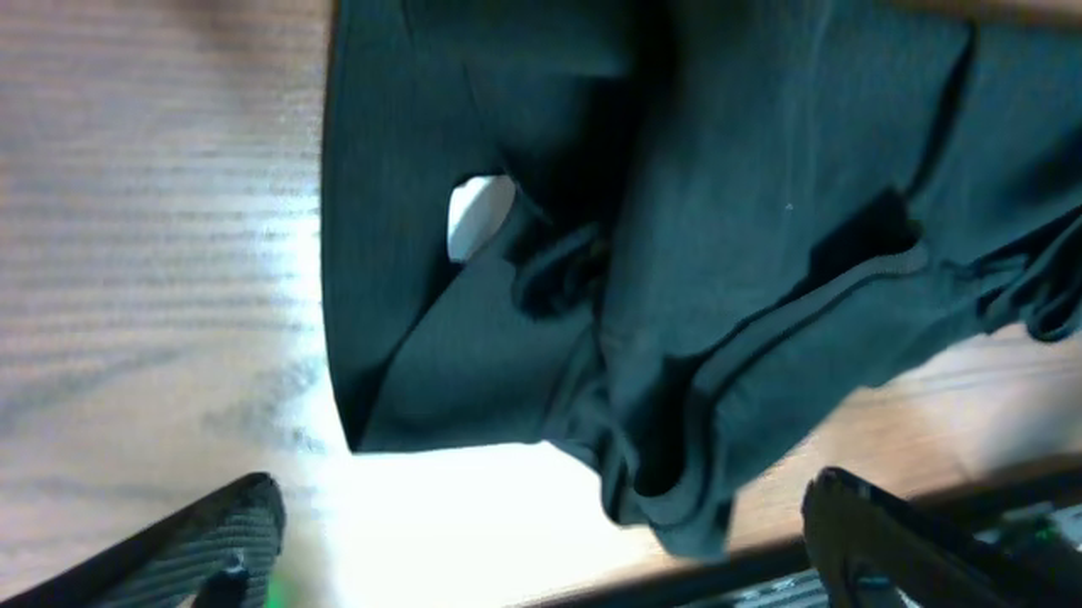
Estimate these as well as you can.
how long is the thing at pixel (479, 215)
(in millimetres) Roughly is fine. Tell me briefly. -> It comes to about 30 millimeters.
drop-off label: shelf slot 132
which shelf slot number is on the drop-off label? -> slot 132
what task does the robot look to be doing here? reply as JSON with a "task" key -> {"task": "handling or folding a piece of cloth"}
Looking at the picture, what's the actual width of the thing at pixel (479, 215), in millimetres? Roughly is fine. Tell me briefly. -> It measures about 18 millimeters.
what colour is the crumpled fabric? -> dark teal, nearly black
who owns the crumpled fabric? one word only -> Unknown
